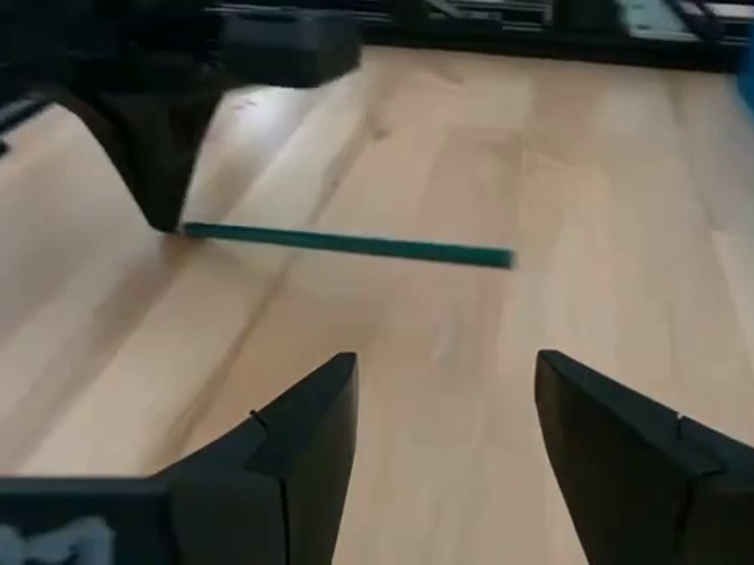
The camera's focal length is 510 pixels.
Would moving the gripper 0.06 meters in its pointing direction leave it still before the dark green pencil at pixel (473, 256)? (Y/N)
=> Y
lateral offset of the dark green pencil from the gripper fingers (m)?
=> 0.024 right
